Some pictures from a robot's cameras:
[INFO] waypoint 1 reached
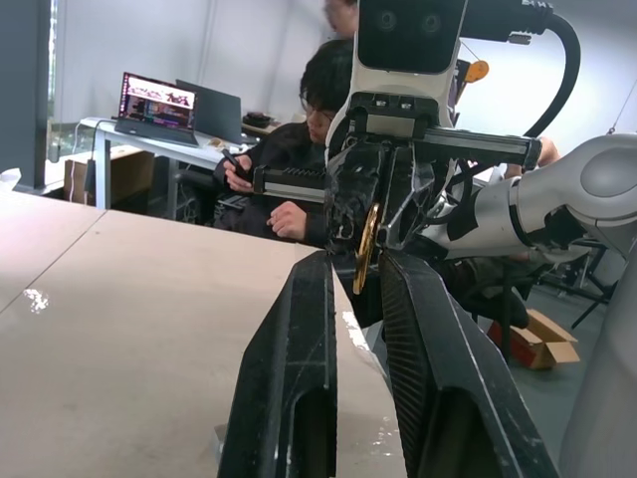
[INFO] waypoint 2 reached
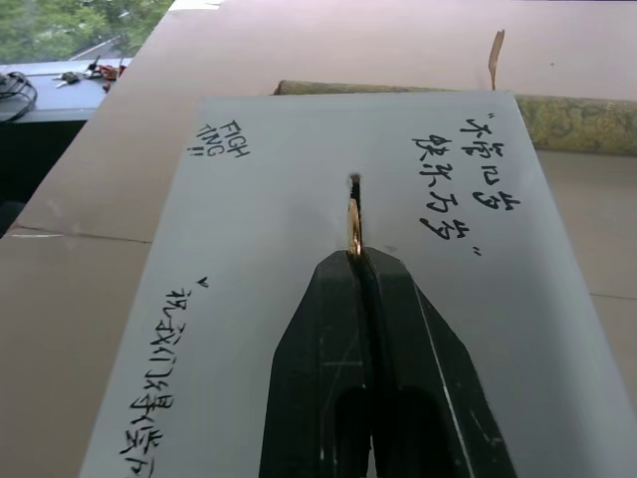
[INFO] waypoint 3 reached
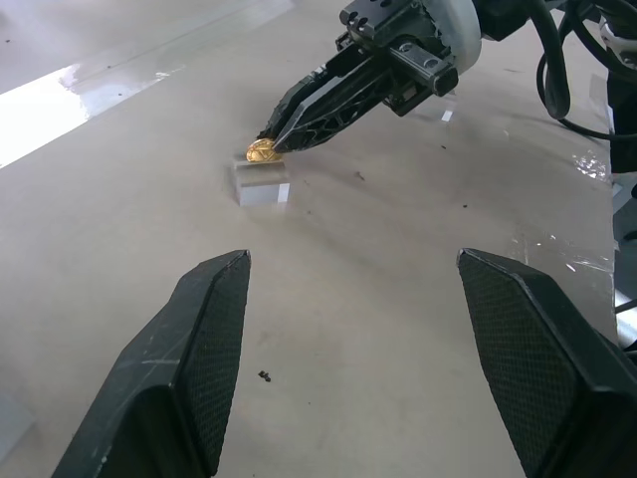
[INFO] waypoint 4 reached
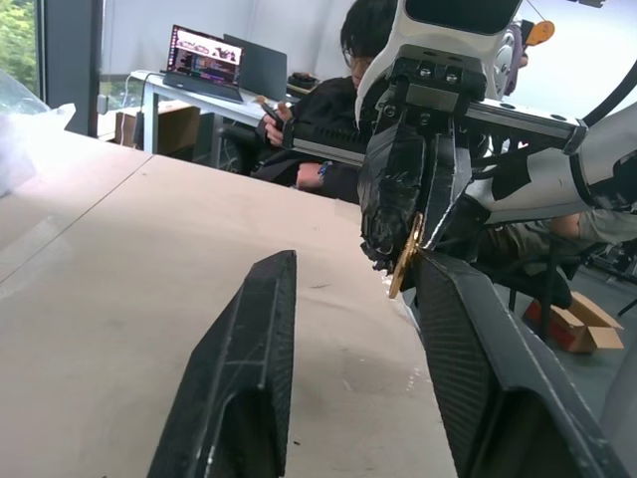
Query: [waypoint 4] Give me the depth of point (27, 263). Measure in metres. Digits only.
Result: 0.330
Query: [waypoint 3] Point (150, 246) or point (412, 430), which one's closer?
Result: point (412, 430)
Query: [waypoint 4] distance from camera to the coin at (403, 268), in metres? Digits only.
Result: 0.098
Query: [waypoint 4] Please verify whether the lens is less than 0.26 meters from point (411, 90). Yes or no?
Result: yes
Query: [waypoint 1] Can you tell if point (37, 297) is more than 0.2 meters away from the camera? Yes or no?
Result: yes
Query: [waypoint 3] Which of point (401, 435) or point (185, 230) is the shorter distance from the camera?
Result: point (401, 435)
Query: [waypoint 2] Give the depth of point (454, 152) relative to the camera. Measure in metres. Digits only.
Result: 0.124
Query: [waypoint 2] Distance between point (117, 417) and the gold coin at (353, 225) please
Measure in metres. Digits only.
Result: 0.075
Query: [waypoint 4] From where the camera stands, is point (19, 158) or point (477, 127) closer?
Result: point (477, 127)
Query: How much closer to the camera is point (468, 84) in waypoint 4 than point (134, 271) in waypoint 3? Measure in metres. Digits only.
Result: 0.026
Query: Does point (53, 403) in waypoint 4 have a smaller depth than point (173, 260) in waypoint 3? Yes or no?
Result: no
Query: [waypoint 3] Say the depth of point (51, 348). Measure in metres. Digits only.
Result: 0.146
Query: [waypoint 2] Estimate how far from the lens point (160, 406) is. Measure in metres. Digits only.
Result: 0.096
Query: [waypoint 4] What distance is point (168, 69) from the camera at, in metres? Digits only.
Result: 1.450
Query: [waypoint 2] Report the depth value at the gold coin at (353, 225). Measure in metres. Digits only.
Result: 0.098
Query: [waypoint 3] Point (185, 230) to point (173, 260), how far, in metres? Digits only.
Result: 0.019
